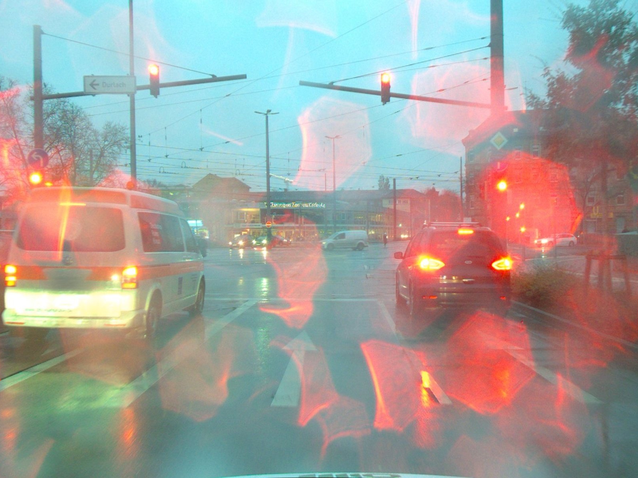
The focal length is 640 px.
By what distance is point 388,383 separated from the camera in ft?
38.1

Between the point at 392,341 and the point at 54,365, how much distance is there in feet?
19.7

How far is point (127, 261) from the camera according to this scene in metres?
8.50

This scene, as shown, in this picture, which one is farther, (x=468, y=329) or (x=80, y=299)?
(x=468, y=329)

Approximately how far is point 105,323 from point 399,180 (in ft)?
44.7

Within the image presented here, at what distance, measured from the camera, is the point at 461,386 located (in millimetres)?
11652

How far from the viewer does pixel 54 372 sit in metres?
8.35

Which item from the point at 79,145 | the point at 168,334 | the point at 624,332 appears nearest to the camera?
the point at 168,334

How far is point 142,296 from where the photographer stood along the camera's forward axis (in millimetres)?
8604

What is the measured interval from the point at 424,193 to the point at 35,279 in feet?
45.6

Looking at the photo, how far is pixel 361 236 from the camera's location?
60473 mm

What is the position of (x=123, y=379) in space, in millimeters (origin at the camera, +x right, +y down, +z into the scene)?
(-2525, 1730, 8315)

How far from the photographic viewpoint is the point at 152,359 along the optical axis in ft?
27.3

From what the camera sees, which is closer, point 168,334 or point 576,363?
point 576,363

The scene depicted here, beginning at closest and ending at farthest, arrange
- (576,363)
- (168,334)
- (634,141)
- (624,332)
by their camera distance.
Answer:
(576,363)
(168,334)
(624,332)
(634,141)

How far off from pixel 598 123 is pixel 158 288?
7659 mm

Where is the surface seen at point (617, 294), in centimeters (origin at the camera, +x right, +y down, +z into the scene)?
(552, 99, 1196)

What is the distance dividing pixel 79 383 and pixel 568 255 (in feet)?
41.0

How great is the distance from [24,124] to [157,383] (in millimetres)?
12873

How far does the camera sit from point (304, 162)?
221 ft

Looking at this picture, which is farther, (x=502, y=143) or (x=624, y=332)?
(x=502, y=143)

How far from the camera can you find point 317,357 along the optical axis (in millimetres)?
8314

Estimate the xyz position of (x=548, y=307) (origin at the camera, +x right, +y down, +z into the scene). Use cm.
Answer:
(480, 137, 1349)
